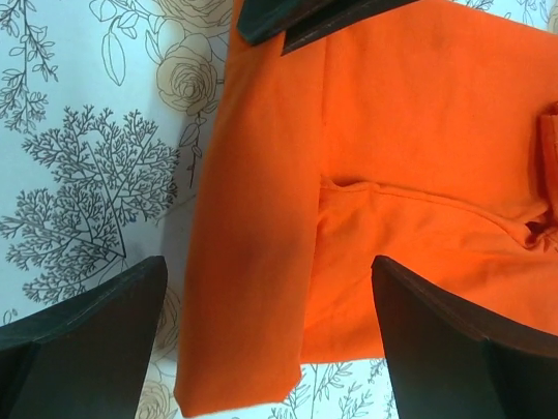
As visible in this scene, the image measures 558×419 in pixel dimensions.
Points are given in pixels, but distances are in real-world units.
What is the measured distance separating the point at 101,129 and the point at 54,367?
0.372 ft

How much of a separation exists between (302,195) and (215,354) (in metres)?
0.069

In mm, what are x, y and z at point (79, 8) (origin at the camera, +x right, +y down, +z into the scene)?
(-78, -78, 156)

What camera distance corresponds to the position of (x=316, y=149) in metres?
0.171

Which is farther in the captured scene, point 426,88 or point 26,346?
point 426,88

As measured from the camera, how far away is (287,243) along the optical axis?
0.157 m

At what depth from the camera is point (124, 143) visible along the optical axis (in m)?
0.167

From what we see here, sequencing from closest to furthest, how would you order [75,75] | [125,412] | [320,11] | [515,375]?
[515,375] → [125,412] → [320,11] → [75,75]

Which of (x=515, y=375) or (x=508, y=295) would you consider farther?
(x=508, y=295)

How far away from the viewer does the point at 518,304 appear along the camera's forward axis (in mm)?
257

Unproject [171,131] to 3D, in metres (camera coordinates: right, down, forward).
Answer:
(-0.046, -0.033, 0.174)

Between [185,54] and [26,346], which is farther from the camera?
[185,54]

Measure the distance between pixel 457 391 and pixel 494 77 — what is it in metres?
0.215

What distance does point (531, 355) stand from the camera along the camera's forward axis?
2.44 inches

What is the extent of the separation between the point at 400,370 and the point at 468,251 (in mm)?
146

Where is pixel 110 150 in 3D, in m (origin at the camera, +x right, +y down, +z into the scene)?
(-0.069, -0.024, 0.165)

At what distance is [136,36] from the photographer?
0.165 metres

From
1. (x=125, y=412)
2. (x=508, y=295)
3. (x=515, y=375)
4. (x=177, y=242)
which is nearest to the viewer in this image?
(x=515, y=375)

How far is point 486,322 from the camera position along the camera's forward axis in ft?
0.285

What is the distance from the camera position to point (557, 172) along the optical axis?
0.250 metres

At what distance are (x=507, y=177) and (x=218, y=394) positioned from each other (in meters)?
0.211

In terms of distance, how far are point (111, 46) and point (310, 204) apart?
0.336 ft

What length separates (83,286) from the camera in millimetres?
166
